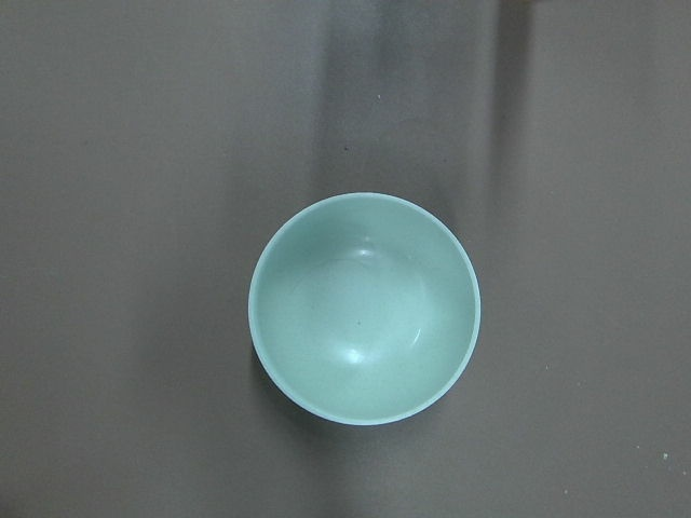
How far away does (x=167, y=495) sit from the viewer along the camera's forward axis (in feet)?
1.104

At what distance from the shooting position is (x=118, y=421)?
339mm

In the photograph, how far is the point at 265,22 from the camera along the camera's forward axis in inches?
14.06

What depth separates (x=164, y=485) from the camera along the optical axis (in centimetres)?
33.7

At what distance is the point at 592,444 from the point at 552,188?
0.178 m

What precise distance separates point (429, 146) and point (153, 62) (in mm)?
204

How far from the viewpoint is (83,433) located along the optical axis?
1.110 feet

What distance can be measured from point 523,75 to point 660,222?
14.2 cm

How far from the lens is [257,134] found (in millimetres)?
352

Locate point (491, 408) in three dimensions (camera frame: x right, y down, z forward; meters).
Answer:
(0.099, 0.104, 0.342)

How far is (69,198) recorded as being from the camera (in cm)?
34.8

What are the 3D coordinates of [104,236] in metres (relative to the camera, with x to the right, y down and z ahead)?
(-0.169, -0.014, 0.347)

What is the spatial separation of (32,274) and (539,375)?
0.356m

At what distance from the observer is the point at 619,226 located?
35.0 centimetres

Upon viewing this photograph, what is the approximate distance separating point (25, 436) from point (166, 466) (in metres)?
0.099

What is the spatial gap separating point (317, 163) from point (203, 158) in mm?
80

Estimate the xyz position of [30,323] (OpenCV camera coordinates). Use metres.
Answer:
(-0.217, 0.045, 0.343)

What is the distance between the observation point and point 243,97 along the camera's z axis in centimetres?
35.4
